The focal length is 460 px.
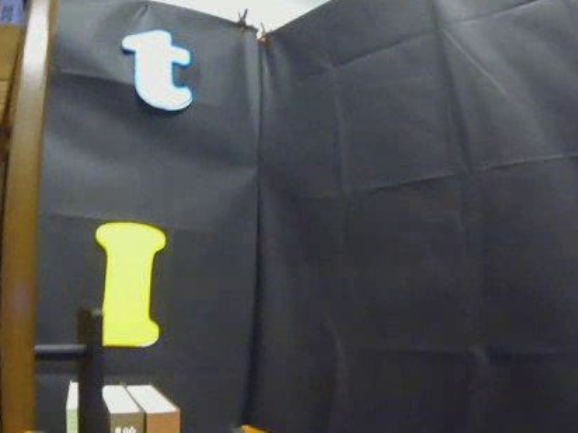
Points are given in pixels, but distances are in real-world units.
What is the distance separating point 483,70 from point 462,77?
5.3cm

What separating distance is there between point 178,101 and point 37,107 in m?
1.073

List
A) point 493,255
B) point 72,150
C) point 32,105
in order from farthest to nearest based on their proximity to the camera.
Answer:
point 72,150 > point 493,255 > point 32,105

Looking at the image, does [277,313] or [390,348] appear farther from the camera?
[277,313]

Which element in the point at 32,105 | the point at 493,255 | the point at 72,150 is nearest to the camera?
the point at 32,105

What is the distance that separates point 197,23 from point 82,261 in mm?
918

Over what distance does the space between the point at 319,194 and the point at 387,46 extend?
0.447m

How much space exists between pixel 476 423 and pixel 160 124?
3.483 feet

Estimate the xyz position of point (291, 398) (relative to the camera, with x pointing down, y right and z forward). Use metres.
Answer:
(0.499, 0.032, 1.029)

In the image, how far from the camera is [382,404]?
2.824 feet

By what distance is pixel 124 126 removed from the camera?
1047mm

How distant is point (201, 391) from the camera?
1056 millimetres

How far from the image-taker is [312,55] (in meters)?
1.206

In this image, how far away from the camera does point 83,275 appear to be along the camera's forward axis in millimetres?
929

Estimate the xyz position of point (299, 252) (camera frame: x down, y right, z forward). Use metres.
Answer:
(0.100, 0.028, 1.111)

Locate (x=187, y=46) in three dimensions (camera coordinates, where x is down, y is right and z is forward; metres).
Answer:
(-0.576, -0.270, 1.232)

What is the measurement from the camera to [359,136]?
3.429 feet

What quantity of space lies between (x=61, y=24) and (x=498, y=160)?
111.2 cm

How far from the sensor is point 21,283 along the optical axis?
0.415 ft

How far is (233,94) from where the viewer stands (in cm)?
127.8

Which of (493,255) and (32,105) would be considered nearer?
(32,105)

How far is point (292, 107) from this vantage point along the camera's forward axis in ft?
4.023

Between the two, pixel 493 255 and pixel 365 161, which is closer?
pixel 493 255
